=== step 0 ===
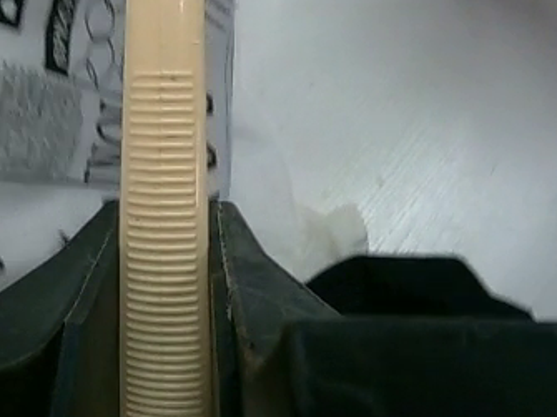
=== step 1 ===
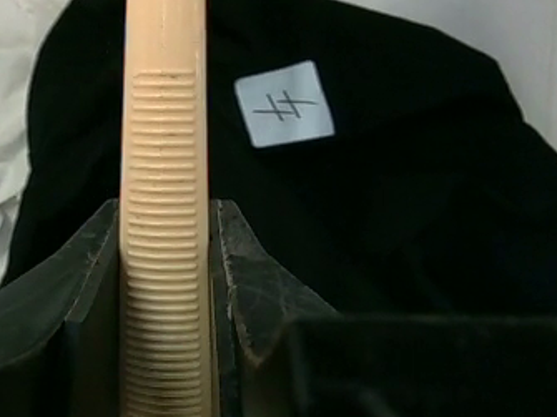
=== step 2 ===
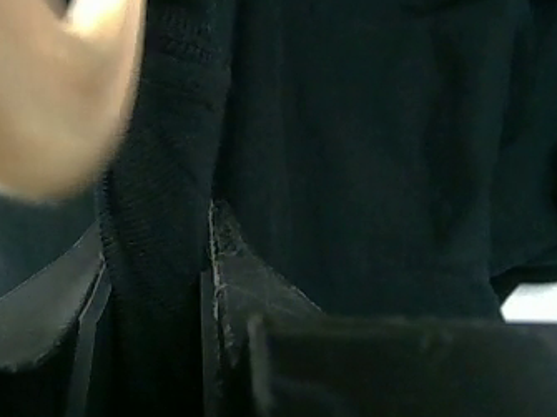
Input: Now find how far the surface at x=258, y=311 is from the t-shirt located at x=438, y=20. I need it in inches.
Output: Around 8.0 inches.
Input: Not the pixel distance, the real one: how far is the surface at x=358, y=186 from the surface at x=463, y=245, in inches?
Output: Around 1.7 inches.
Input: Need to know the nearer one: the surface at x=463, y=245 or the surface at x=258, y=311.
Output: The surface at x=258, y=311.
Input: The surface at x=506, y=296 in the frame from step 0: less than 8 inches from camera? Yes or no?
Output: No.
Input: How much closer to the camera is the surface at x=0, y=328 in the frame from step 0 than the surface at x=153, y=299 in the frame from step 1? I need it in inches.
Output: 1.6 inches.
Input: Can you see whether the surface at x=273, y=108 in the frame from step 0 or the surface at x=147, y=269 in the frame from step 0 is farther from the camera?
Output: The surface at x=273, y=108 in the frame from step 0.
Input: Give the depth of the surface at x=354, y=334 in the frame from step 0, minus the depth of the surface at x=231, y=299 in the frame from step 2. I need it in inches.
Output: -2.1 inches.
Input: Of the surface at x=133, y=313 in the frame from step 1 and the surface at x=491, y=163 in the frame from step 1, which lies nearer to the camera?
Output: The surface at x=133, y=313 in the frame from step 1.
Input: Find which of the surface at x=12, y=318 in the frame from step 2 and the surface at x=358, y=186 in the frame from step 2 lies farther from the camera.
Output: The surface at x=358, y=186 in the frame from step 2.
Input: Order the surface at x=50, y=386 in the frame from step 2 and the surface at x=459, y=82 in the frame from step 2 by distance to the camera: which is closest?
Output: The surface at x=50, y=386 in the frame from step 2.
